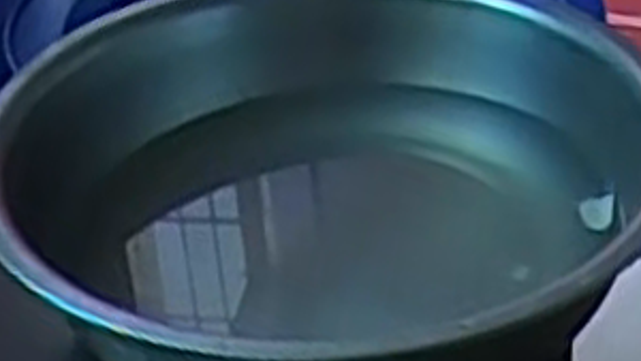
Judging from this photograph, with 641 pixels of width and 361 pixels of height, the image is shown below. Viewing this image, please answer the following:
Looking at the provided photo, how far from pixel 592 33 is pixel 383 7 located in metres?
0.134

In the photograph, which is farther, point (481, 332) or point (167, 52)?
point (167, 52)

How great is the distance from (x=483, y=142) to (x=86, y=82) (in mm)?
226

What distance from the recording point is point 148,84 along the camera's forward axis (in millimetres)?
817

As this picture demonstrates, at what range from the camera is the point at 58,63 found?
79.2cm

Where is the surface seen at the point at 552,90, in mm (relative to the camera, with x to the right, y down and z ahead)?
(131, -51, 825)

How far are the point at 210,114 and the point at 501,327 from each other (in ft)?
0.948

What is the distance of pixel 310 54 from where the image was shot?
2.795 feet

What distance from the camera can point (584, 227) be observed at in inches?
29.87

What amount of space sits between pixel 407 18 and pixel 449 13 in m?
0.026

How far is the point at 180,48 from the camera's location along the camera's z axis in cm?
81.8

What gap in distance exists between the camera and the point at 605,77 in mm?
775

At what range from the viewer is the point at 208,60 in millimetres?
830

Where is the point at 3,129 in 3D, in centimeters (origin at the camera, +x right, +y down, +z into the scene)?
(-15.9, -2.6, 75.9)

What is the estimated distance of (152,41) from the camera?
80.8cm

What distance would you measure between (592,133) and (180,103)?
23.1 centimetres

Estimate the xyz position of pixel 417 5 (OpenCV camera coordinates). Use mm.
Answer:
(57, -104, 864)

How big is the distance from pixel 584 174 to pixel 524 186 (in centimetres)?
4.1

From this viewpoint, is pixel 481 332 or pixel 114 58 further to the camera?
pixel 114 58

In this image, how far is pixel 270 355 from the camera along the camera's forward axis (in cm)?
60.0
